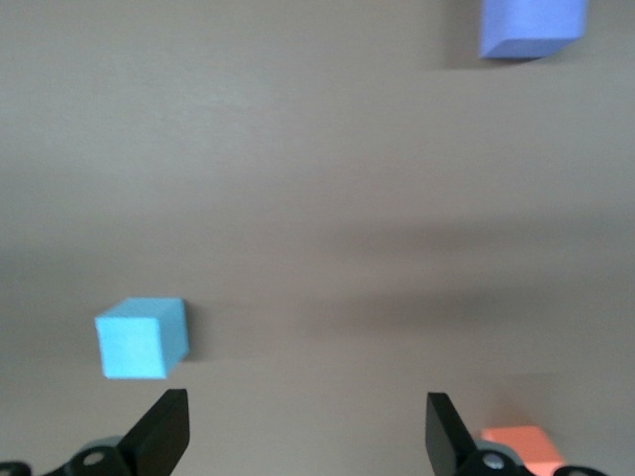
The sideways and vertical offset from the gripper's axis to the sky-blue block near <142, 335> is 17.1 cm left and 4.3 cm down.
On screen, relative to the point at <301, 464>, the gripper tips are higher.
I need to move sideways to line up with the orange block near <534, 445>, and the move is 22.4 cm right.
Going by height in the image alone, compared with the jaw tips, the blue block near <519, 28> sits higher.
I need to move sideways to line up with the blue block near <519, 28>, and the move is 15.3 cm right.
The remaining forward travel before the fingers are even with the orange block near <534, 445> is 24.6 cm.
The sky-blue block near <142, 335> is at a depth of 38.1 cm.
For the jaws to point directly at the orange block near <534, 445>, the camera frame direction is down.
